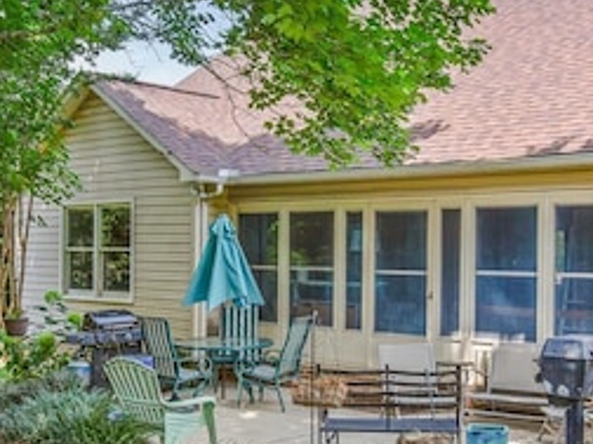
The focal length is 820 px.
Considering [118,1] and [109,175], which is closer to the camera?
[118,1]

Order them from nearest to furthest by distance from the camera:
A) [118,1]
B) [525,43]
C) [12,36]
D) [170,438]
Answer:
1. [12,36]
2. [170,438]
3. [118,1]
4. [525,43]

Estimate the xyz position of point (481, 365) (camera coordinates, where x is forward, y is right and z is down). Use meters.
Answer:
(9.65, 2.15, 1.70)

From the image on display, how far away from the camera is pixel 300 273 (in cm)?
1141

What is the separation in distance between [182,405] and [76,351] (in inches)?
247

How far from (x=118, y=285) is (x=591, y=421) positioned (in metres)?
7.96

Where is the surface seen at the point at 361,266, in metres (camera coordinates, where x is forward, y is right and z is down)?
(10.83, 0.83, 0.60)

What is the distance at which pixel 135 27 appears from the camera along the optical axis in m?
8.50

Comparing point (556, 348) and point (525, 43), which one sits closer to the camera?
point (556, 348)

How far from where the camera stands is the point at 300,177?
1069 centimetres

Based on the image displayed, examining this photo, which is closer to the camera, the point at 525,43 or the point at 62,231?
the point at 525,43

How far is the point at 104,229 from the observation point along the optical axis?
13371 millimetres

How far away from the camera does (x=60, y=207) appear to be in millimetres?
13999

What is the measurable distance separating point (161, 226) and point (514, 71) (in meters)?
5.43

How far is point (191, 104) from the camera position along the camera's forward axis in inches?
555

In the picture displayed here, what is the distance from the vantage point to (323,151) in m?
8.62

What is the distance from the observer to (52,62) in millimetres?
10526

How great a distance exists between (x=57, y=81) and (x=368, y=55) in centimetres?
650

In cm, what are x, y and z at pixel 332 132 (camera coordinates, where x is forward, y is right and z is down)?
(1081, 45, -115)

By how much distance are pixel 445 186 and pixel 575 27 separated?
3346mm

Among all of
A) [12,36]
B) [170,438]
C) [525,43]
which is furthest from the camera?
[525,43]

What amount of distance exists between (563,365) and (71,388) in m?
4.87

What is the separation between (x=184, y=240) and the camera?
39.2 ft
